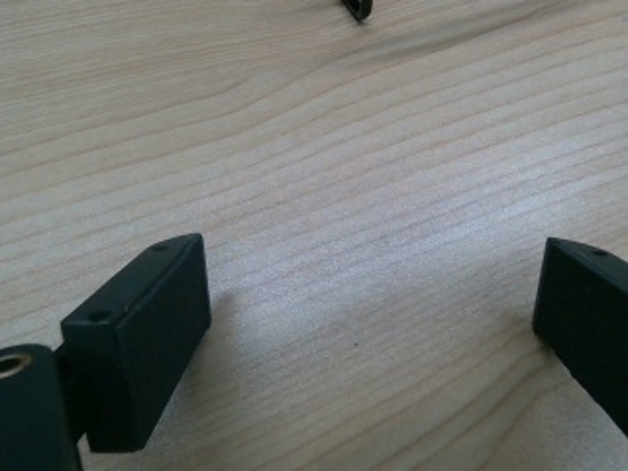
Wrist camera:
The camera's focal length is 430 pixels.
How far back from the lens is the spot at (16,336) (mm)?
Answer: The spot at (16,336) sits about 105 mm away.
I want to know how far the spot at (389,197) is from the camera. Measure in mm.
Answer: I'd say 120 mm.
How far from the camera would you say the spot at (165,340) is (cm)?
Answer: Estimated at 7.4 cm.
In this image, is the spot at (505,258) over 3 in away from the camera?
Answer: yep
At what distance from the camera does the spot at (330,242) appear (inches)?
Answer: About 4.5 in from the camera.
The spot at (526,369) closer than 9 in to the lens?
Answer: yep
